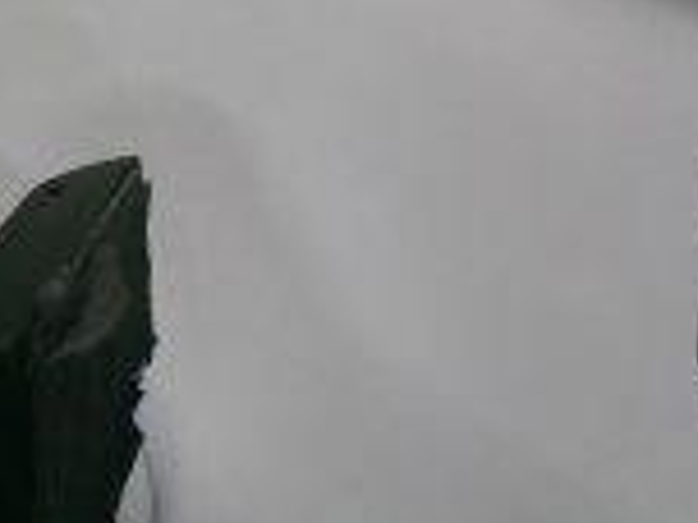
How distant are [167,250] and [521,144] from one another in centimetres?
8.6

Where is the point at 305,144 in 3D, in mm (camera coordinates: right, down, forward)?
(-10, -28, 235)

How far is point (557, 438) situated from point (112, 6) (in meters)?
0.166

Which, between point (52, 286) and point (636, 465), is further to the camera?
point (636, 465)

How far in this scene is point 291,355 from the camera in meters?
0.217

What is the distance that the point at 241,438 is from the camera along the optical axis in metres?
0.214

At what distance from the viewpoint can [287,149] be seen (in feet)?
0.773

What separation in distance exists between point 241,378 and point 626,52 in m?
0.111

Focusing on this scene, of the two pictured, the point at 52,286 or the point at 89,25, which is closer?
the point at 52,286

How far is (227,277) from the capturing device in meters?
0.228

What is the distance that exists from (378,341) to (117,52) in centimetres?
11.2

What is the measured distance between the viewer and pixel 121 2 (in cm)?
26.9

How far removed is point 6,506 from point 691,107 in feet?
0.574

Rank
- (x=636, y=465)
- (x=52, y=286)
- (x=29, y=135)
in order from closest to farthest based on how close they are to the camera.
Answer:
(x=52, y=286)
(x=636, y=465)
(x=29, y=135)

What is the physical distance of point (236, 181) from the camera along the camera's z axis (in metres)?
0.237

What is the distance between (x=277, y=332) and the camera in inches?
8.64

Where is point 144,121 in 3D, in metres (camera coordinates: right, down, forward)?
(-0.052, -0.036, 0.251)

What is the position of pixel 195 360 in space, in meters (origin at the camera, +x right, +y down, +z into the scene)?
(-0.034, 0.021, 0.223)

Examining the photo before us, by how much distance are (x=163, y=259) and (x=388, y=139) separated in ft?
0.196

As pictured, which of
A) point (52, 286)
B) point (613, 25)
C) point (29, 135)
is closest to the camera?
point (52, 286)

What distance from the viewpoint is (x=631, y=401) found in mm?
193

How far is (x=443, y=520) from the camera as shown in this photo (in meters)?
0.196
